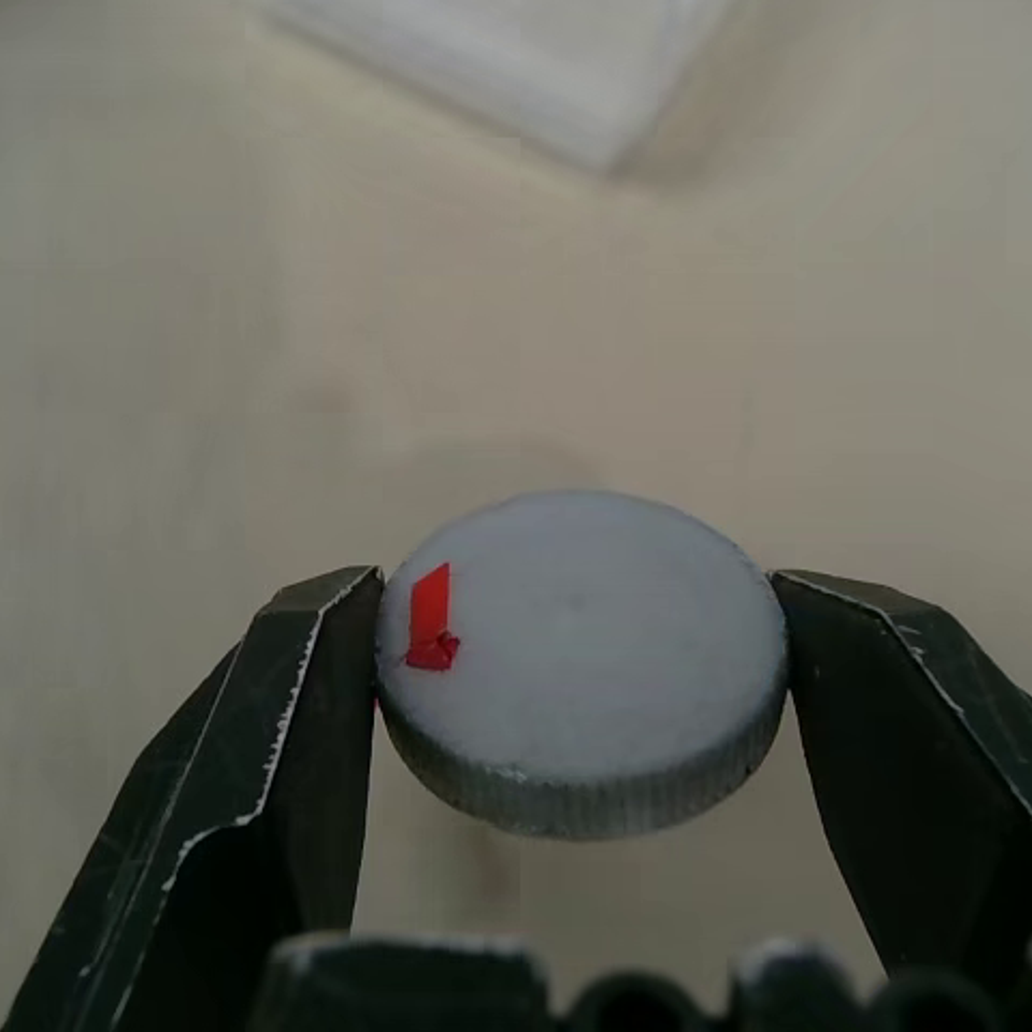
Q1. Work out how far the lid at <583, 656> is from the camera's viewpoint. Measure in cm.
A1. ~8.4cm.

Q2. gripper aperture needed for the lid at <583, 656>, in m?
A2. ~0.042m.

